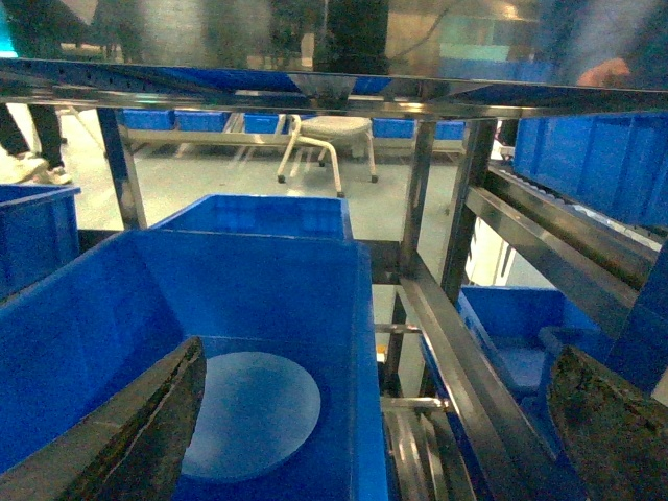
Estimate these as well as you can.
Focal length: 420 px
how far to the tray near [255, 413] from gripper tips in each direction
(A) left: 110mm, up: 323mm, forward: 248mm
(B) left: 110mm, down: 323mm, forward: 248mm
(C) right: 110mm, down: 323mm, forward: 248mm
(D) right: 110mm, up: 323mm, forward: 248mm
(B)
